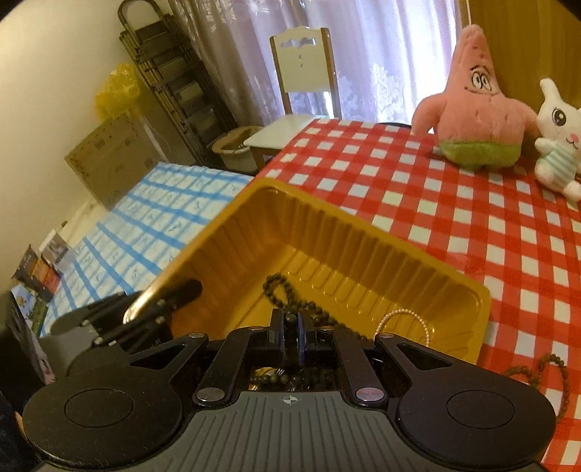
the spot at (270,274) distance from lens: 30.3 cm.
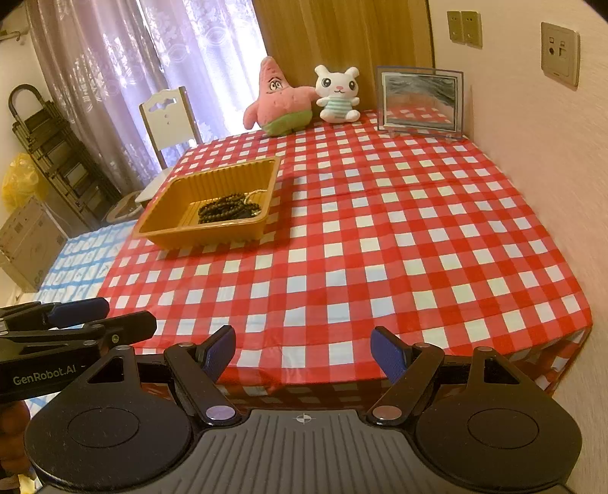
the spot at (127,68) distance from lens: 126.9 cm.
